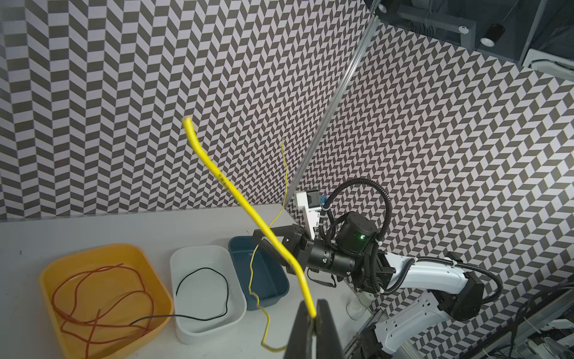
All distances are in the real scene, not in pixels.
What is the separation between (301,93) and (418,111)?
0.449m

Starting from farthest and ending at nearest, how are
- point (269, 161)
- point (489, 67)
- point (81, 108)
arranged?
point (269, 161) → point (489, 67) → point (81, 108)

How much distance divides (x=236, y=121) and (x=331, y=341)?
2.519 feet

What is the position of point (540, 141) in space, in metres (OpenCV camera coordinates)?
(0.626, -0.148, 0.545)

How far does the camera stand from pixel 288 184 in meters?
1.135

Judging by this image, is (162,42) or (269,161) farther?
(269,161)

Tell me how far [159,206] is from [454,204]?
1.042 metres

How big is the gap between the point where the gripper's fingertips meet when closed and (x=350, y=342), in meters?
0.741

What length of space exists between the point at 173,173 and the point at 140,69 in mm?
304

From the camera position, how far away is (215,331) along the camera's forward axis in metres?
0.498

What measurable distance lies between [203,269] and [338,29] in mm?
940

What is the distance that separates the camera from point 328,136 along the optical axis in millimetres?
1001

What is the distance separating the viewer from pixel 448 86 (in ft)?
2.211

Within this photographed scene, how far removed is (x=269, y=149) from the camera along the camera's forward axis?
0.906m

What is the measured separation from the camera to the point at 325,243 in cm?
40.3

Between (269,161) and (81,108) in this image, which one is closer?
(81,108)

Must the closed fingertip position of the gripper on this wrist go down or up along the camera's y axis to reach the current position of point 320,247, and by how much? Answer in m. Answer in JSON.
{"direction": "down", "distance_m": 0.041}

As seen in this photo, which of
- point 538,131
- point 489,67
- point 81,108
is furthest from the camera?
point 489,67

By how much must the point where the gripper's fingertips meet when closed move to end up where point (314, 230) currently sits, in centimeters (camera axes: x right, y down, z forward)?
(1.2, 1.2, 30.6)

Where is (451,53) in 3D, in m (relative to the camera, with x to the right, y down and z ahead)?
(0.469, -0.448, 0.666)

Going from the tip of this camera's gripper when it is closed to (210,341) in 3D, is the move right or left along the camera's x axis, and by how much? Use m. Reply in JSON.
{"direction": "left", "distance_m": 0.257}

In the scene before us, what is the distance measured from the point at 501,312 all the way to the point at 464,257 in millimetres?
174

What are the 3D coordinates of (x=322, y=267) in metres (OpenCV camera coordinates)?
(0.025, 0.129, 0.397)

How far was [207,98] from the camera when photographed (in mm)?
615

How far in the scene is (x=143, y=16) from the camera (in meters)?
0.434

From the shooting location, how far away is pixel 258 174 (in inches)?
37.58

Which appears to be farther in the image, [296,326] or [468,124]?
[468,124]
